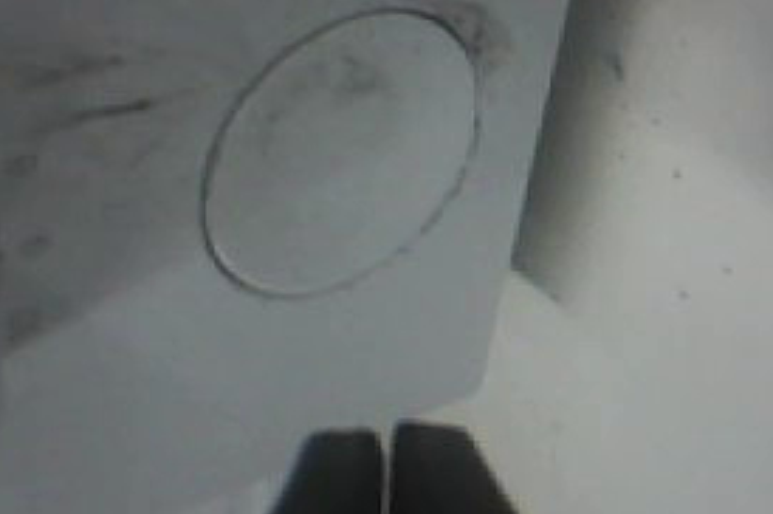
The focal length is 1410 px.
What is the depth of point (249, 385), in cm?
15.9
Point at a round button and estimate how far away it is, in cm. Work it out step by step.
Location: (342, 151)
Edges: (224, 273), (458, 39)
Span in the image = sqrt((458 - 224)^2 + (273 - 39)^2) = 331 px
Actual span: about 3.5 cm
Distance from the camera = focal length * actual span / span in the image = 1410 * 3.5 / 331 = 14.9 cm
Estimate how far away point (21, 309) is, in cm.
13.3
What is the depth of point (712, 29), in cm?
16.6
